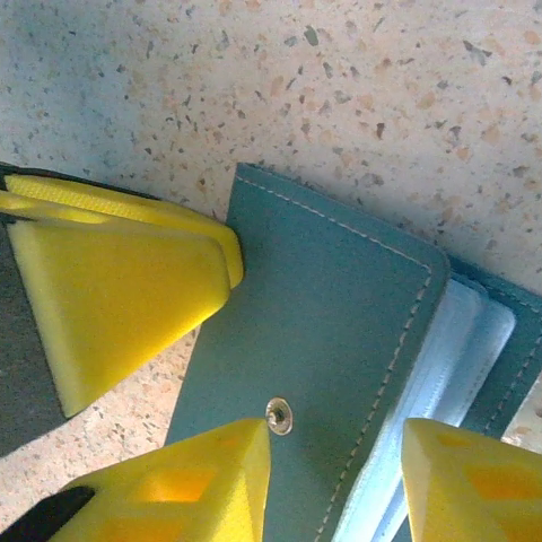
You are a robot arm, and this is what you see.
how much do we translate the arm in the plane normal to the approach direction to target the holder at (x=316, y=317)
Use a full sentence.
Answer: The planar move that aligns the end effector with the holder is 0 centimetres to the left and 2 centimetres up.
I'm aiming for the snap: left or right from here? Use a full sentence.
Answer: Relative to the end effector, the snap falls on the left.
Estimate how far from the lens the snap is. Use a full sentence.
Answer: As far as I can tell, the snap is 11 centimetres from the camera.
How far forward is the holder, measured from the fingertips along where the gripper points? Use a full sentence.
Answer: Counting only the direction the gripper points, the holder is ahead of the jaw tips by 2 centimetres.
